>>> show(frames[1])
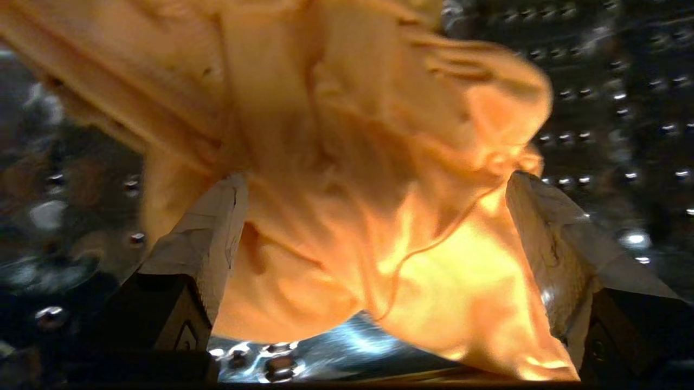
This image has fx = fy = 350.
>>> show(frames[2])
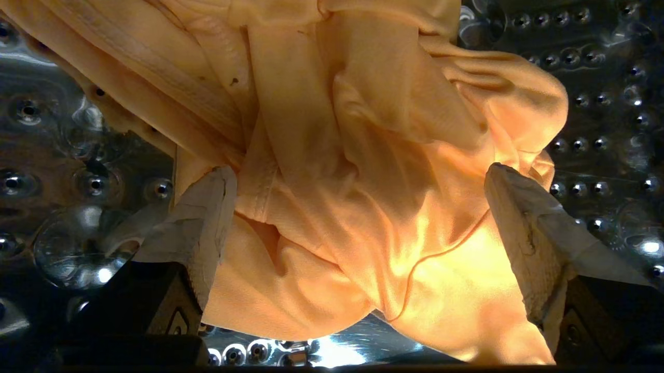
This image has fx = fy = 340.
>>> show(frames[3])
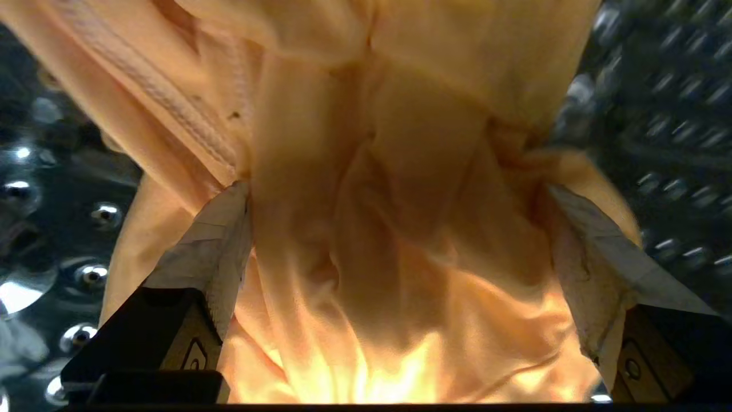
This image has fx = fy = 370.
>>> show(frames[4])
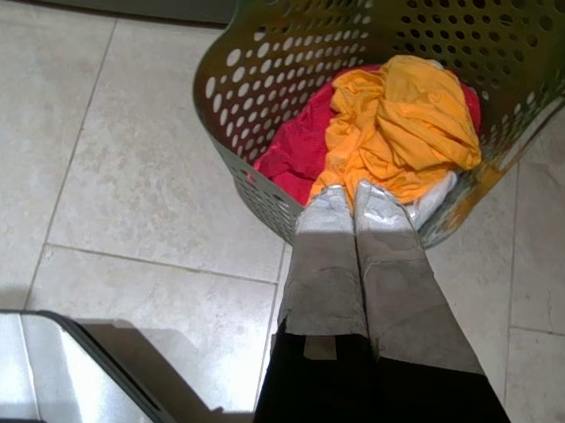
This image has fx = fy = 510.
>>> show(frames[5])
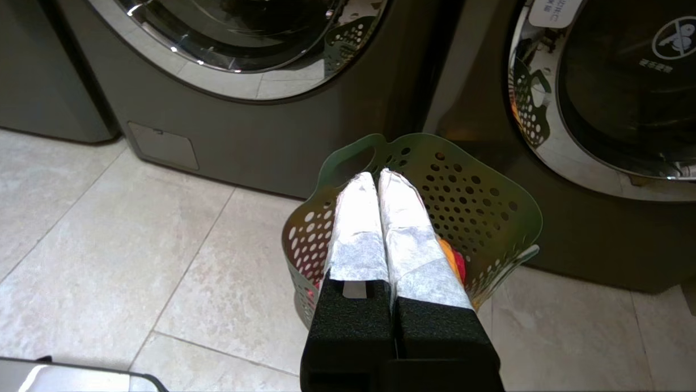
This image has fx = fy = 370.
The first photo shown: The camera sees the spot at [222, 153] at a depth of 14.9 cm.
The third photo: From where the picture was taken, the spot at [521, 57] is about 13.3 cm away.
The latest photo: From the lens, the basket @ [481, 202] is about 70.0 cm away.
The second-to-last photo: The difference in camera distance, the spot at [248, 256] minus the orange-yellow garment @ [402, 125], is 12.5 cm.
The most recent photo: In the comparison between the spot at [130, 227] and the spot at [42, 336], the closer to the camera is the spot at [42, 336].
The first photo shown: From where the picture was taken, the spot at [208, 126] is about 15.3 cm away.
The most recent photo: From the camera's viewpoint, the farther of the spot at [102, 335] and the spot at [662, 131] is the spot at [102, 335].
